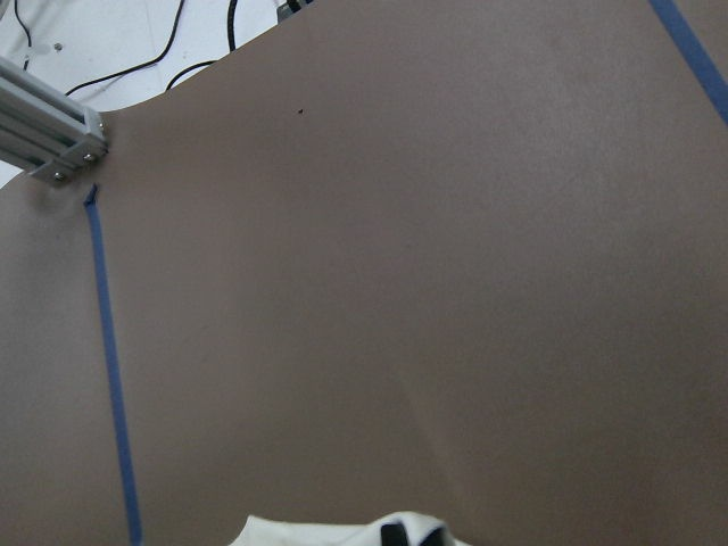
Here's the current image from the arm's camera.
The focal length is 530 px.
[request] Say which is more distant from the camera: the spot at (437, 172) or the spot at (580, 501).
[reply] the spot at (437, 172)
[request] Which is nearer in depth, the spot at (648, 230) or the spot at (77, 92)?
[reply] the spot at (648, 230)
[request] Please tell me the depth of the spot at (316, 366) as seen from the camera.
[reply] 31.2 cm
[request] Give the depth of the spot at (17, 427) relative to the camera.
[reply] 38.8 cm
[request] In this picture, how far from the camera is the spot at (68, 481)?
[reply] 35.9 cm
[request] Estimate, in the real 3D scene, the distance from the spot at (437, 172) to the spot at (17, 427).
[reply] 35.6 cm
